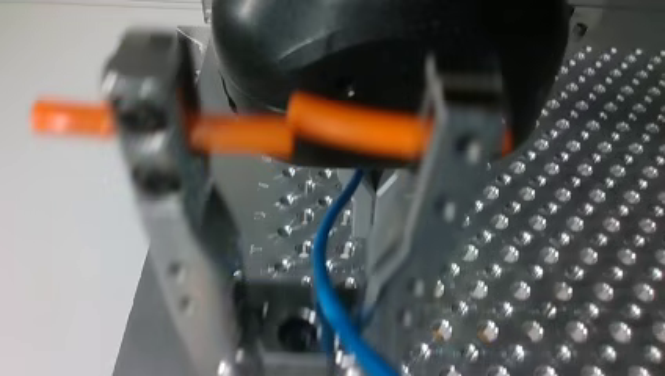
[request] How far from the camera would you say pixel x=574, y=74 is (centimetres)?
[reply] Roughly 34.1 cm.
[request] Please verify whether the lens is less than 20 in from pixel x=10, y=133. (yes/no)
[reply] Yes
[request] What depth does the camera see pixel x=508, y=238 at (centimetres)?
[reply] The camera is 24.1 cm from pixel x=508, y=238.
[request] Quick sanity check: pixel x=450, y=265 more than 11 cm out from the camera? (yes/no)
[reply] Yes
